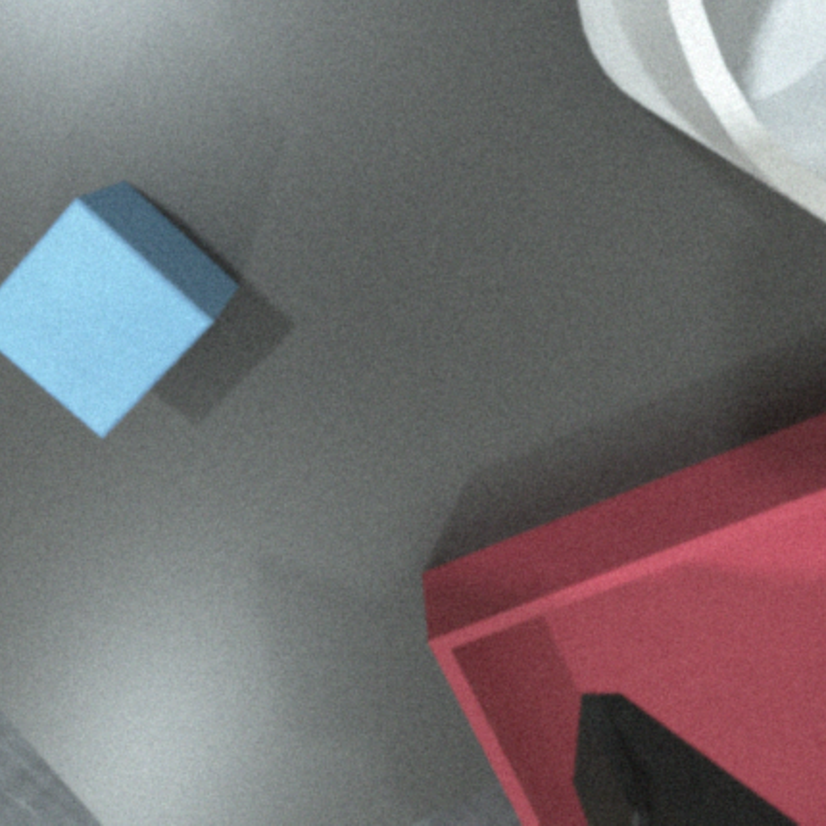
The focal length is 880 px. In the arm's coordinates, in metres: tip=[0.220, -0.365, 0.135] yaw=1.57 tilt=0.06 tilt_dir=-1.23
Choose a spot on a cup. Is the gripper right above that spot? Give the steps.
Cup: pixel (798, 48)
Spot straight below the gripper: (304, 458)
Error right in the image ≈ 0.096 m
Error up in the image ≈ 0.090 m
Image right, in the arm's axes = (cos(yaw), sin(yaw)) = (cos(1.57), sin(1.57)) = (0.001, 1.000)
Image up, in the arm's axes = (-sin(yaw), cos(yaw)) = (-1.000, 0.001)
Move = error right × image right + error up × image up = 0.096 × (0.001, 1.000) + 0.090 × (-1.000, 0.001) = (-0.090, 0.096) m
Target = tip + move = (0.220, -0.365) + (-0.090, 0.096) = (0.130, -0.269) m
Length of the move = √((-0.090)² + 0.096²) = 0.132 m
Lined up (within 0.02 m)? 0.132 ≥ 0.02, so no
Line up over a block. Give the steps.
Block: pixel (104, 304)
Spot straight below the gripper: (304, 458)
Error right in the image ≈ -0.034 m
Error up in the image ≈ 0.044 m
Image right, in the arm's axes = (cos(yaw), sin(yaw)) = (cos(1.57), sin(1.57)) = (0.001, 1.000)
Image up, in the arm's axes = (-sin(yaw), cos(yaw)) = (-1.000, 0.001)
Move = error right × image right + error up × image up = -0.034 × (0.001, 1.000) + 0.044 × (-1.000, 0.001) = (-0.044, -0.034) m
Target = tip + move = (0.220, -0.365) + (-0.044, -0.034) = (0.176, -0.399) m
Length of the move = √((-0.044)² + (-0.034)²) = 0.056 m
Lined up before moving (within 0.02 m)? 0.056 ≥ 0.02, so no
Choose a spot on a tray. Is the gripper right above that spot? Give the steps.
Tray: pixel (734, 625)
Spot straight below the gripper: (304, 458)
Error right in the image ≈ 0.102 m
Error up in the image ≈ -0.038 m
Image right, in the arm's axes = (cos(yaw), sin(yaw)) = (cos(1.57), sin(1.57)) = (0.001, 1.000)
Image up, in the arm's axes = (-sin(yaw), cos(yaw)) = (-1.000, 0.001)
Move = error right × image right + error up × image up = 0.102 × (0.001, 1.000) + (-0.038) × (-1.000, 0.001) = (0.038, 0.102) m
Target = tip + move = (0.220, -0.365) + (0.038, 0.102) = (0.258, -0.263) m
Length of the move = √(0.038² + 0.102²) = 0.109 m
Lined up (within 0.02 m)? 0.109 ≥ 0.02, so no
